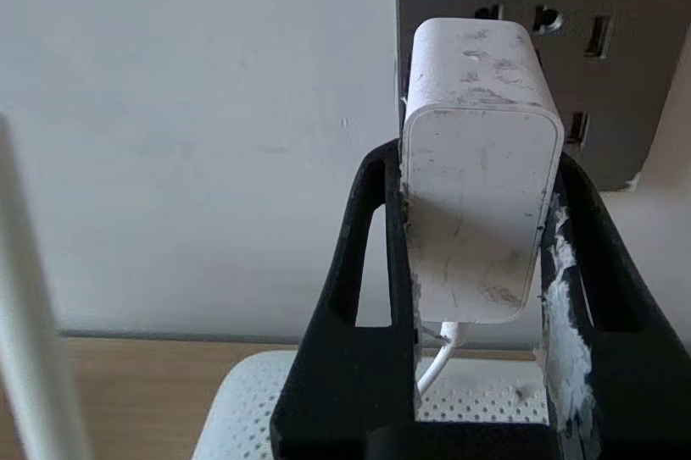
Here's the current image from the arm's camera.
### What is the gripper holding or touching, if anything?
A white power adapter

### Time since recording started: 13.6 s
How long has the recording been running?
It has been running for 13.6 seconds.

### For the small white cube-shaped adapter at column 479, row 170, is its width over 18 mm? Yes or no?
yes

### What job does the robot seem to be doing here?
Plugging in or unplugging an adapter

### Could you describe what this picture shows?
A black two-fingered gripper is around a scuffed white power adapter by a dark grey wall socket, with a white perforated device on a wooden surface below.

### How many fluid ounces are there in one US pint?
There are 16 US fluid ounces in one US pint.

